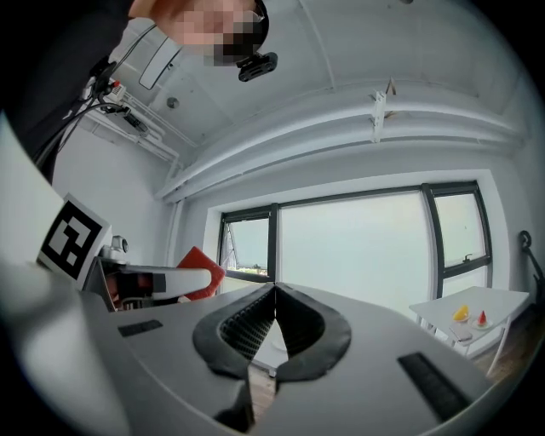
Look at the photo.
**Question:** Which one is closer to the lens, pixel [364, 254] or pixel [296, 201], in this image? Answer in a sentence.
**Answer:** Pixel [364, 254] is nearer.

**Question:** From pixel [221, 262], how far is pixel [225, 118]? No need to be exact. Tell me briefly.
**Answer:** 2.3 m or so.

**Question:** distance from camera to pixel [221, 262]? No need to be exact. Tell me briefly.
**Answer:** About 1.7 m from the camera.

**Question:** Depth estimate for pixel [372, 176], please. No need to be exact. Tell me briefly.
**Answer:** Maybe 0.8 m.

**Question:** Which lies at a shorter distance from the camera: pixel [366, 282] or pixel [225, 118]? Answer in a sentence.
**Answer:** Pixel [366, 282] is nearer the lens.

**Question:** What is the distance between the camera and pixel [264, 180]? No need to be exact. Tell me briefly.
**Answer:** About 1.3 m from the camera.

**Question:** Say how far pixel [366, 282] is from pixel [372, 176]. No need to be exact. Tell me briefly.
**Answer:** 0.9 m

